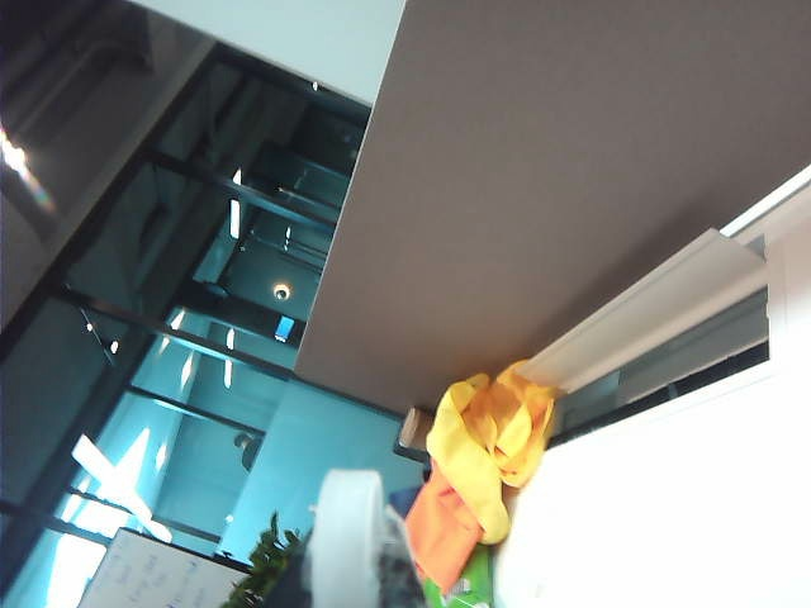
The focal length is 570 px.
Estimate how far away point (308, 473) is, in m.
2.905
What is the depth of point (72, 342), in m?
3.535
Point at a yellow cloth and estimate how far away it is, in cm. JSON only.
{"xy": [488, 433], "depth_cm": 77.8}
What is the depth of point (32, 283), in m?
2.886
